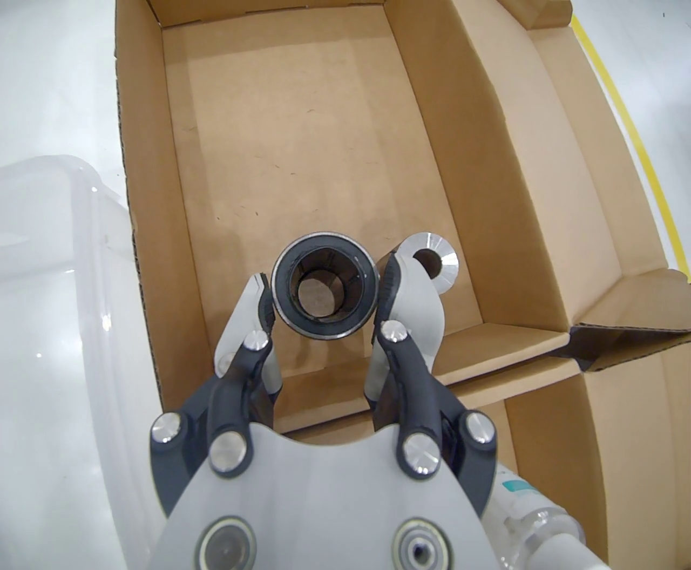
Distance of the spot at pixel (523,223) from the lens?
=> 150 millimetres
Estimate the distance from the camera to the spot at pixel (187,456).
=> 63 millimetres
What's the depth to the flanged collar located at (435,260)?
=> 151 millimetres
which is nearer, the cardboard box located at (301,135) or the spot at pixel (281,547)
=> the spot at pixel (281,547)
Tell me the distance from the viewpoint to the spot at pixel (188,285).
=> 162 millimetres
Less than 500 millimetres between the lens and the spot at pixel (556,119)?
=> yes
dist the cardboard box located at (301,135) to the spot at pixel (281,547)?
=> 226 millimetres
